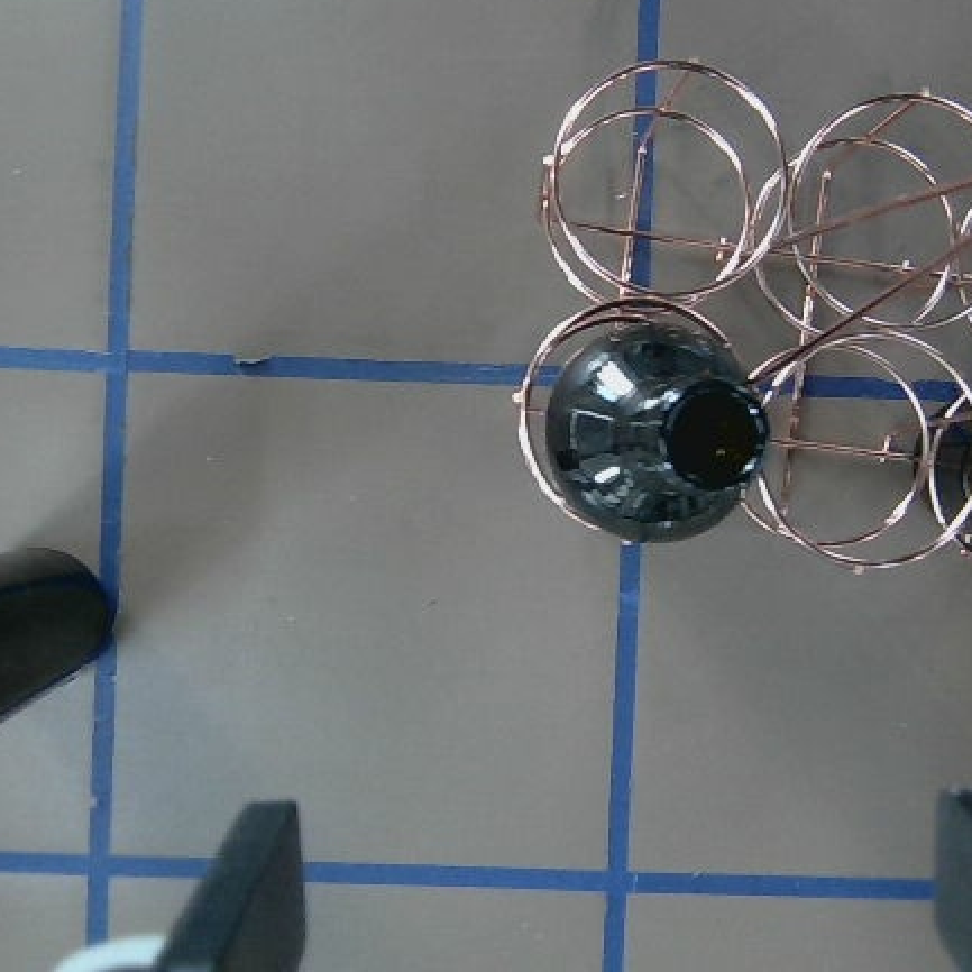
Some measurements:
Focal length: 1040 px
The up/down offset of the basket near (869, 234) from the tool axis, in the gripper's frame, is 12 cm up.
For the fingertips to be even with the basket near (869, 234), the arm must advance 34 cm.
For alignment with the basket near (869, 234), the direction of travel is right.
